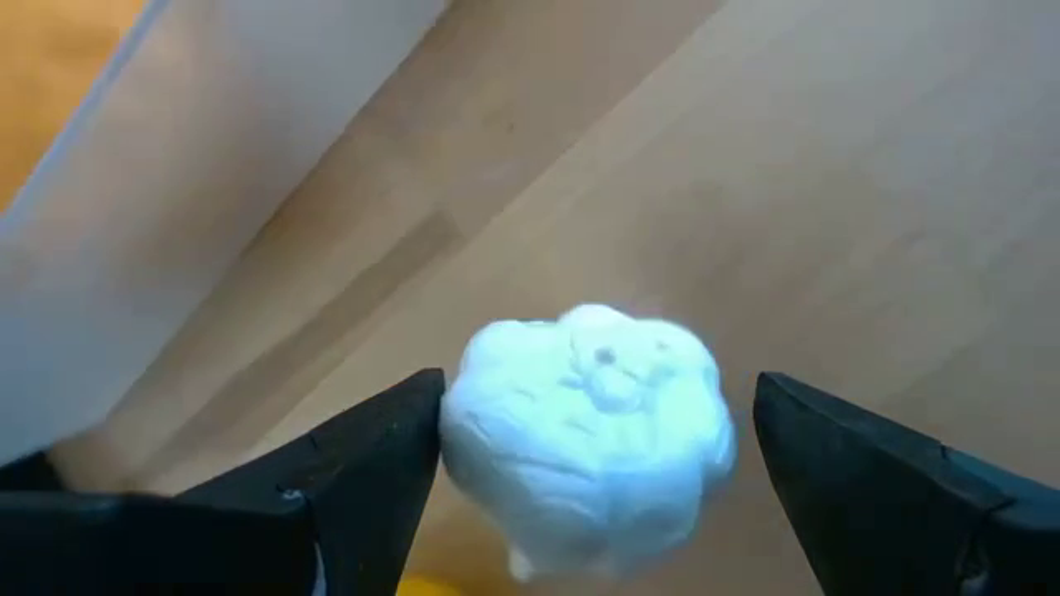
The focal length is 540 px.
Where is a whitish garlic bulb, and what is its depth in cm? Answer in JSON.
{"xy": [588, 431], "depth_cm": 8.9}
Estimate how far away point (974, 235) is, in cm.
11.8
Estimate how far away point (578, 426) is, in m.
0.090
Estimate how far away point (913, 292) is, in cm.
12.2
